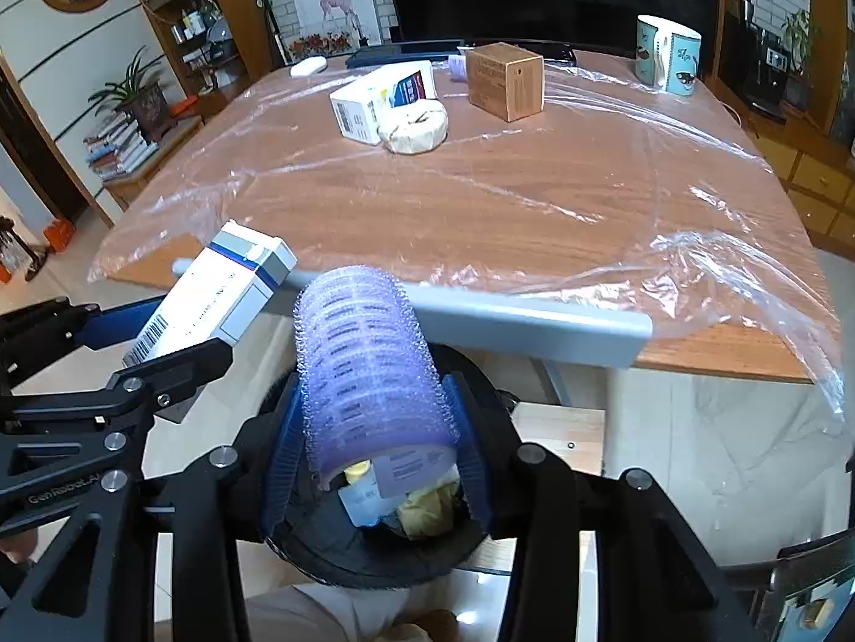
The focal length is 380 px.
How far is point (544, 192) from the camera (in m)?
0.231
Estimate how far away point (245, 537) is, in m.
0.062
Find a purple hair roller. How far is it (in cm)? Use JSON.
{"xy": [373, 372], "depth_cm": 9.9}
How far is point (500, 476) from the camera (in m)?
0.071
